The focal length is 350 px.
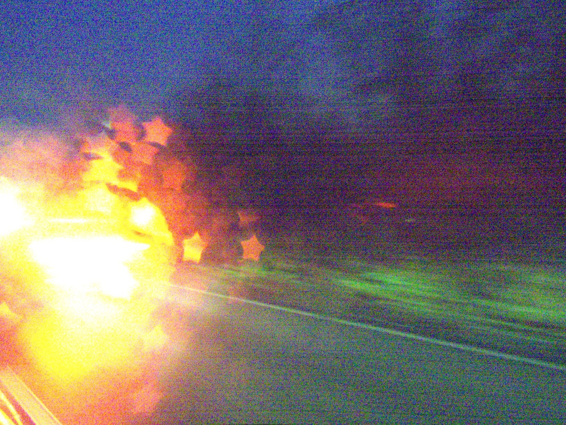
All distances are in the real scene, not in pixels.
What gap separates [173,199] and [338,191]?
8560mm

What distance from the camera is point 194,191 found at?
15.5 meters

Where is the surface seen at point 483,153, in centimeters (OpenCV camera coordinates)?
(500, -143, 908)

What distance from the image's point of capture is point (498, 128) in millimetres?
9097

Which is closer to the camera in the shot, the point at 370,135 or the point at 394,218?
the point at 394,218

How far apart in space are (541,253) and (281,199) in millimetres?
9217

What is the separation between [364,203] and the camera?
12.2 meters

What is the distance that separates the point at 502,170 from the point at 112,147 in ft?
87.6

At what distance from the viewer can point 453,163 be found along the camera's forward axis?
994 centimetres

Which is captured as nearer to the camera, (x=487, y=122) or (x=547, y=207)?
(x=547, y=207)

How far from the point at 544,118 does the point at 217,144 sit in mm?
12768

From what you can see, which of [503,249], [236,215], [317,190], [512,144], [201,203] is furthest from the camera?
[201,203]

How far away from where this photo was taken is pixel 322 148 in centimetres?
1275

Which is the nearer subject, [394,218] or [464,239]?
[464,239]

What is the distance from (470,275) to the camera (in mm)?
7740

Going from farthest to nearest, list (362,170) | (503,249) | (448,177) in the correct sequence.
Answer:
(362,170) → (448,177) → (503,249)

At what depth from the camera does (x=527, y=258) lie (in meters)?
7.60

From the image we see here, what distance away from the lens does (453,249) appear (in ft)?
28.2

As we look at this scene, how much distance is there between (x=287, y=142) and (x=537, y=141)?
7.32m

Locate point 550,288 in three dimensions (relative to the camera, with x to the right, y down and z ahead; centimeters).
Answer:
(481, 133, 663)

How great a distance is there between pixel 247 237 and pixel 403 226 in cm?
580

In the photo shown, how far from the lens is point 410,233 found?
962 centimetres

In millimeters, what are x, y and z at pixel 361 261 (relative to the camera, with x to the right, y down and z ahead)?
(1999, 1234, 9177)
